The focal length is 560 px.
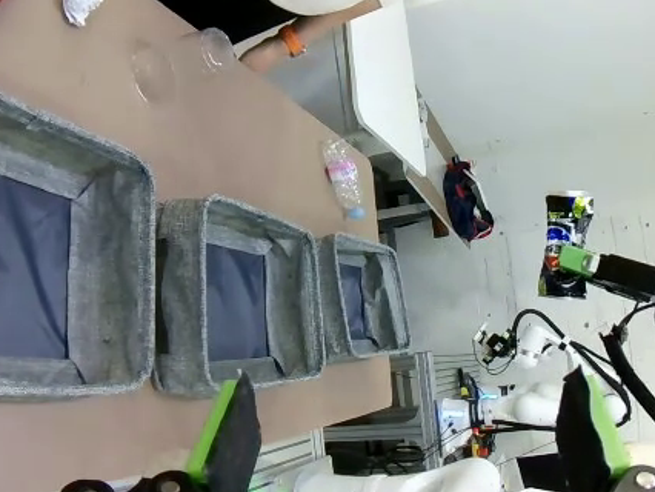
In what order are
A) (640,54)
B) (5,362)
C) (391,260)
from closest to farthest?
(5,362) < (391,260) < (640,54)

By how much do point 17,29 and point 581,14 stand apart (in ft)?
7.81

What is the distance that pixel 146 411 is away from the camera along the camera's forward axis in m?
0.58

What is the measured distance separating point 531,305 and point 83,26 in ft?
10.52

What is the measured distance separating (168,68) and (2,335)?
0.42m

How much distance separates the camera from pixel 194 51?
2.051 ft

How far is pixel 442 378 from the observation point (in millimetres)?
2115

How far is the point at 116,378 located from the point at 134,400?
0.09m

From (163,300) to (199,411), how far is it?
156 millimetres

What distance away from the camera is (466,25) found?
91.24 inches

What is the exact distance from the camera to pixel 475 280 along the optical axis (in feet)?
11.41

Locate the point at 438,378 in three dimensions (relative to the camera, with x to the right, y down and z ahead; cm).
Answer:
(42.2, 51.1, 207.1)

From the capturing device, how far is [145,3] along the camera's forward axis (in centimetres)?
67.3

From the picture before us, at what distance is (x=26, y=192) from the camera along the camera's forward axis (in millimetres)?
478

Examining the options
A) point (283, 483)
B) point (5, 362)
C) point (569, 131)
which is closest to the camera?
point (5, 362)

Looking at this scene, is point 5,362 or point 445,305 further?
point 445,305

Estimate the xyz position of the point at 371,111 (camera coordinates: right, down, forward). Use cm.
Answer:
(11.4, -35.8, 145.7)

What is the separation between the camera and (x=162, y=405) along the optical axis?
610 millimetres

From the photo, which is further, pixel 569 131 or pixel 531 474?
pixel 569 131

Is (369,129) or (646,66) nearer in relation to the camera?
(369,129)

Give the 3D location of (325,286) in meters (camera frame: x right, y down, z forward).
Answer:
(-0.004, 0.068, 0.930)

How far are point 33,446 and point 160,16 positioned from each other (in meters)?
0.56

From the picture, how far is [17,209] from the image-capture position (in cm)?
46.6
